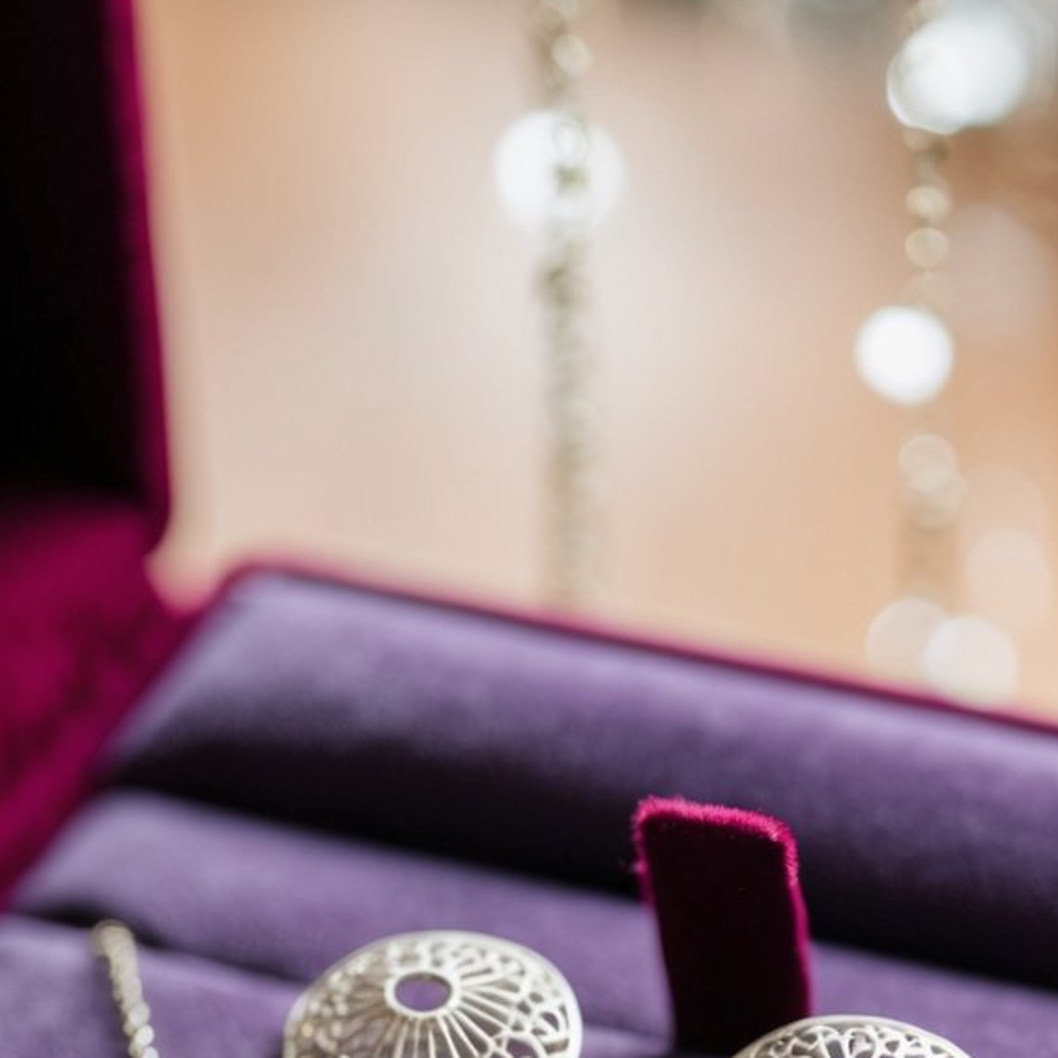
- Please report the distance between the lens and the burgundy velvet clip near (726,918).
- ~0.245 m
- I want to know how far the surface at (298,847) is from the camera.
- ~0.278 m
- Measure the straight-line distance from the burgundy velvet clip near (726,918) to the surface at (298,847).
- ~0.044 m
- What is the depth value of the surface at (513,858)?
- ~0.275 m
